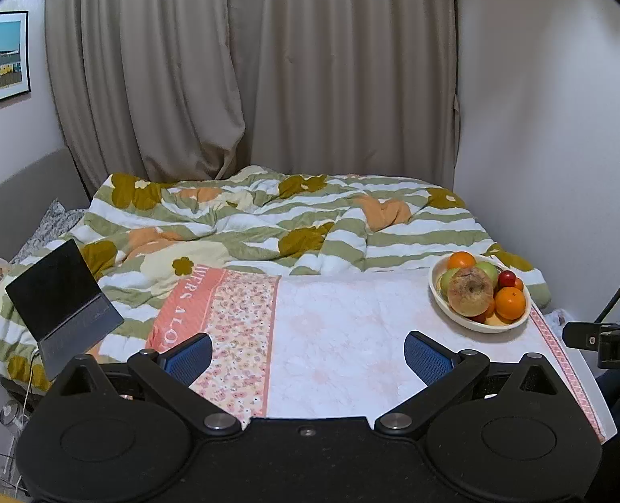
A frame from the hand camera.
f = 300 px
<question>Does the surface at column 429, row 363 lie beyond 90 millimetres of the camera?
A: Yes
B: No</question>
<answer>A: Yes</answer>
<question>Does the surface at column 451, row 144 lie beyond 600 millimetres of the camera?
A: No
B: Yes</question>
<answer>B: Yes</answer>
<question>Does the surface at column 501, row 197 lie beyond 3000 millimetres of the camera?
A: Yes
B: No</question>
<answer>B: No</answer>
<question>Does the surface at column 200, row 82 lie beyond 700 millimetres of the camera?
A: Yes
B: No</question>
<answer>A: Yes</answer>
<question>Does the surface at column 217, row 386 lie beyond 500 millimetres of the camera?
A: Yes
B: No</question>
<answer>B: No</answer>
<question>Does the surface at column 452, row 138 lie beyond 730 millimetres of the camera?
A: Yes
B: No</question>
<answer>A: Yes</answer>
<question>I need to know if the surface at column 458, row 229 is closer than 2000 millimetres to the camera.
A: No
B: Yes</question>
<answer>B: Yes</answer>
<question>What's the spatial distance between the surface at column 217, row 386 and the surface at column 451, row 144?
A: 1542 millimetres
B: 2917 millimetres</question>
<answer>A: 1542 millimetres</answer>
